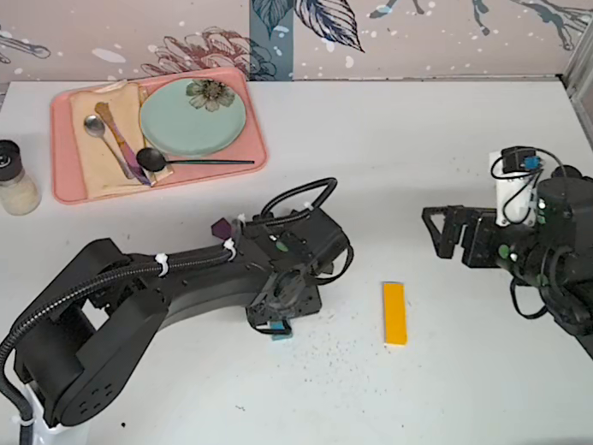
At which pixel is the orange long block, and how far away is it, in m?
(396, 299), 0.942 m
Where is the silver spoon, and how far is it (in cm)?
(93, 125), 114.5 cm
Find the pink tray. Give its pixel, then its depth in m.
(249, 149), 1.122 m
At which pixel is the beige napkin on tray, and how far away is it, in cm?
(106, 177), 107.7 cm
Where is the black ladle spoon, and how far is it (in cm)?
(147, 159), 109.0 cm
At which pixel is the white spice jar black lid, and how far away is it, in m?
(16, 190), 1.008 m
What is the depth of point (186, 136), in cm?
112.4
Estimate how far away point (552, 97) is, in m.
1.24
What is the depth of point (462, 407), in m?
0.85
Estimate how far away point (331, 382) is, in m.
0.87
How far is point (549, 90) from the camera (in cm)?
125.7
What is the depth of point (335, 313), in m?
0.93
